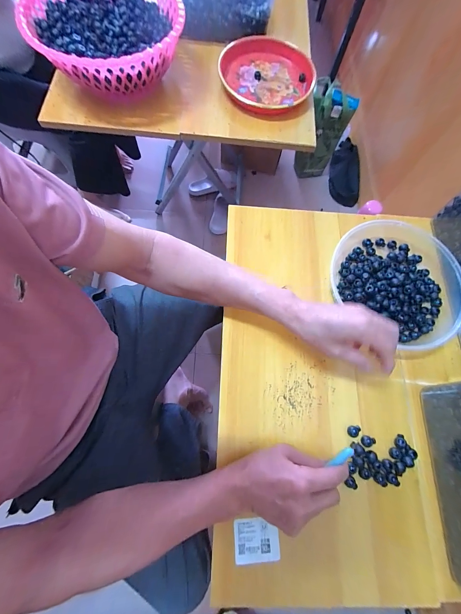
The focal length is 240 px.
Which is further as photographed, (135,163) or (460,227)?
(135,163)

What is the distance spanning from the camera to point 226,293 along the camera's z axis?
1.116ft

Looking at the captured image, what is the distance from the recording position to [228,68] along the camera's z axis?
1.845ft

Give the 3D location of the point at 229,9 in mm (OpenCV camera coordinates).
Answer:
(-3, -703, 584)

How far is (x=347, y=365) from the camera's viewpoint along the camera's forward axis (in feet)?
1.295

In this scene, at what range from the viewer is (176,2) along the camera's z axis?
19.65 inches

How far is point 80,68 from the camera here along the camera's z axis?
17.54 inches

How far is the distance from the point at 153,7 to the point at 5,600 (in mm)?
969

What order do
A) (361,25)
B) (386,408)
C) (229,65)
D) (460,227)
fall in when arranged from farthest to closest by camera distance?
1. (361,25)
2. (229,65)
3. (460,227)
4. (386,408)

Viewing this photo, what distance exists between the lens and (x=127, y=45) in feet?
1.630

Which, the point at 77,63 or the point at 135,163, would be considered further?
the point at 135,163

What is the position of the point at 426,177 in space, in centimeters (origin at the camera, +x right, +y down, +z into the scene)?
(112.9, -74.5, 140.9)

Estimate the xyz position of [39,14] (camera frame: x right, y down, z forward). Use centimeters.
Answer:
(-37.7, -57.5, 48.8)

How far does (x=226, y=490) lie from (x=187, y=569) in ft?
1.050

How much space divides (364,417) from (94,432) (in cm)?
43.8

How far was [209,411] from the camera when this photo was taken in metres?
0.802

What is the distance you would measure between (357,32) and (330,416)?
1.674m

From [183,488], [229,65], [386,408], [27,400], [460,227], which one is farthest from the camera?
[229,65]

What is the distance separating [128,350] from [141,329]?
5.0 cm

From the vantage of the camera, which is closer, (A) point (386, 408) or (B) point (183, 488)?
(B) point (183, 488)

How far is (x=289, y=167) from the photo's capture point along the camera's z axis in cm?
114.6

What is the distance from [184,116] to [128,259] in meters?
0.437

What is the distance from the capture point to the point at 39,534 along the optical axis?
0.874 feet
